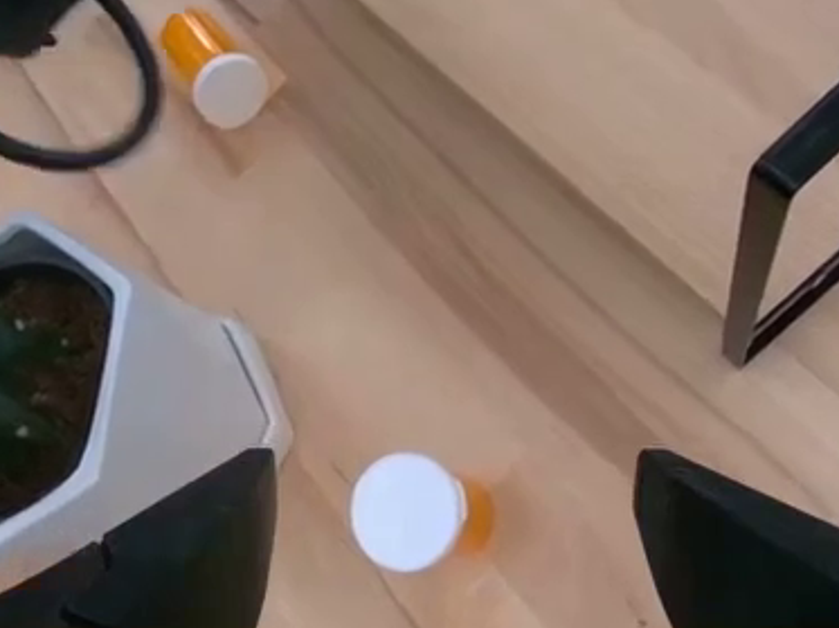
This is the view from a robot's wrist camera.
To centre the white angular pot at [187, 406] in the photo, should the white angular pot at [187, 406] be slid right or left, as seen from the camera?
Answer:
right
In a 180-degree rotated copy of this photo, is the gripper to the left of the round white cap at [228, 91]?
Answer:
yes
